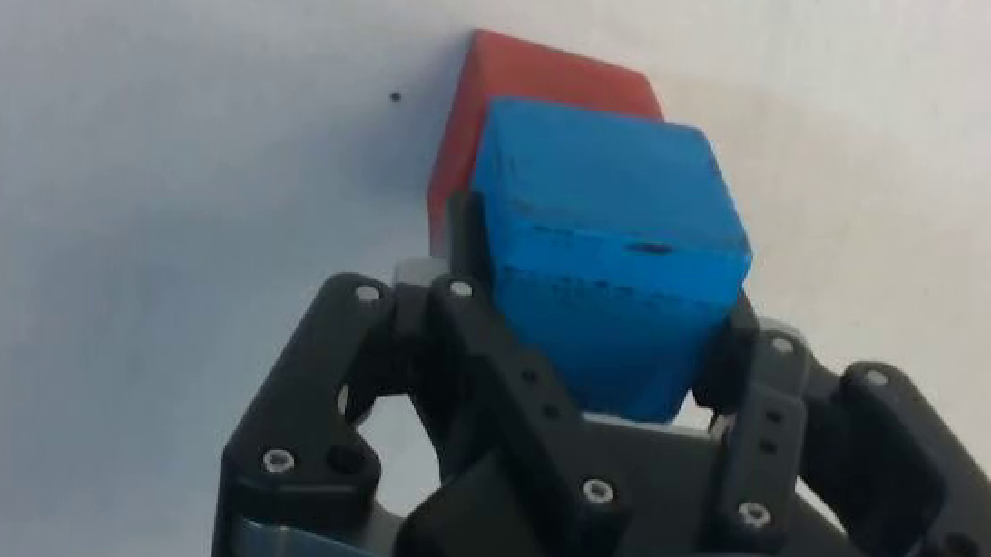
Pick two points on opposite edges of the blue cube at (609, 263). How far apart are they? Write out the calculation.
Physical size ≈ 4.4 cm
Edge pixels: (491, 243), (739, 286)
Apparent size = √((739 − 491)² + (286 − 243)²) = 252 px
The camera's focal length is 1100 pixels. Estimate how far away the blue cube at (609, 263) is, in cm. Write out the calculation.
Distance from the camera = focal length × physical size ÷ apparent size = 1100 × 4.4 ÷ 252 = 19.2 cm
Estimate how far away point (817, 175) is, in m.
0.33
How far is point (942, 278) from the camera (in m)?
0.35
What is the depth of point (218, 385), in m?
0.37
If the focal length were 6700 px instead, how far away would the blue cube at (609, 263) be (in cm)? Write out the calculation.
Distance from the camera = focal length × physical size ÷ apparent size = 6700 × 4.4 ÷ 252 = 117.0 cm
